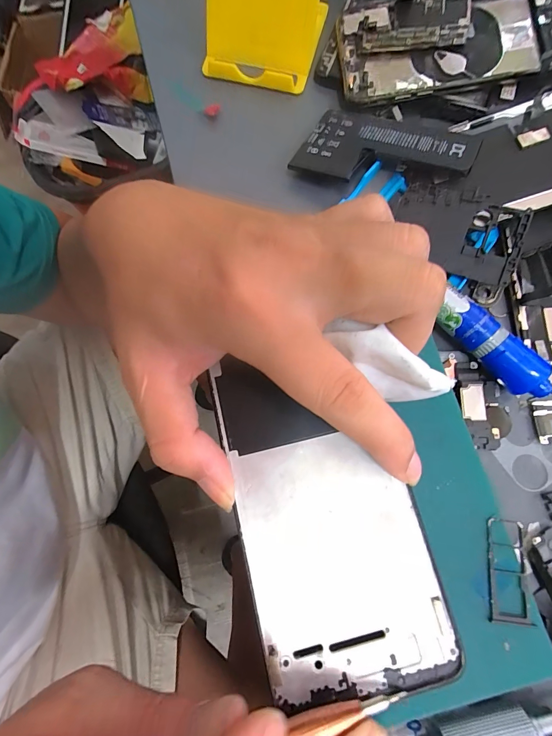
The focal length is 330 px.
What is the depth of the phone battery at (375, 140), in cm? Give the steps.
Endpoints: (301, 143), (471, 166)
Real size ~ 10.0 cm
Size in the image = sqrt((471 - 301)**2 + (166 - 143)**2) = 172 px
Depth = focal length * real size / size in the image = 330 * 10.0 / 172 = 19.2 cm
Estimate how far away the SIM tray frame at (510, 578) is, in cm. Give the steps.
Endpoints: (507, 520), (512, 623)
Real size ~ 4.2 cm
Size in the image = sqrt((512 - 507)**2 + (623 - 520)**2) = 103 px
Depth = focal length * real size / size in the image = 330 * 4.2 / 103 = 13.5 cm
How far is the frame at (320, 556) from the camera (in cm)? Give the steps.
Endpoints: (226, 356), (299, 713)
Real size ~ 15.1 cm
Size in the image = sqrt((299 - 226)**2 + (713 - 356)**2) = 364 px
Depth = focal length * real size / size in the image = 330 * 15.1 / 364 = 13.7 cm
